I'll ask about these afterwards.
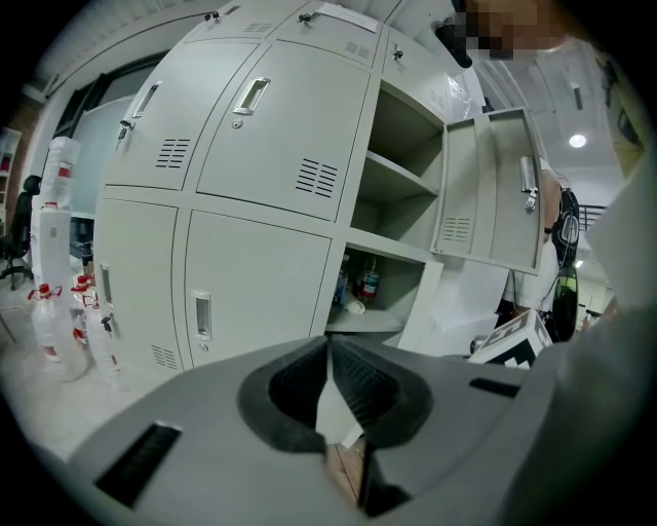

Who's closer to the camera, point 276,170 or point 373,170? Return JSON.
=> {"estimate": "point 276,170"}
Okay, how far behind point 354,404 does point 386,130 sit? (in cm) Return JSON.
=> {"estimate_cm": 39}
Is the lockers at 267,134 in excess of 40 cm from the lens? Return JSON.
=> {"estimate": false}
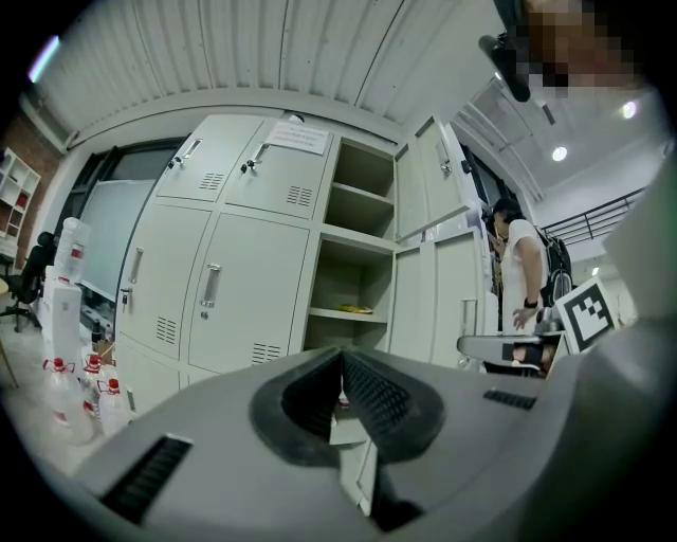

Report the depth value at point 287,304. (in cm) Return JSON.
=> {"estimate_cm": 38}
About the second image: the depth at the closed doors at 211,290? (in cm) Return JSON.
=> {"estimate_cm": 34}
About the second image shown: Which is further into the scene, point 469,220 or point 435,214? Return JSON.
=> {"estimate": "point 469,220"}
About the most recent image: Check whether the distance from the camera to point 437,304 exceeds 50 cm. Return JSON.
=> {"estimate": false}
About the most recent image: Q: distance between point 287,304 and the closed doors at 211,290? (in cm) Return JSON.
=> {"estimate_cm": 20}
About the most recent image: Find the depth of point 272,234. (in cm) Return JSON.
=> {"estimate_cm": 41}
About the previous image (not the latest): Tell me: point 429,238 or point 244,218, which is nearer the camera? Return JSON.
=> {"estimate": "point 244,218"}
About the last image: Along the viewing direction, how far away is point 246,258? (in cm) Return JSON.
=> {"estimate_cm": 38}
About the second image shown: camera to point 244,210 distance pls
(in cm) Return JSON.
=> {"estimate_cm": 40}
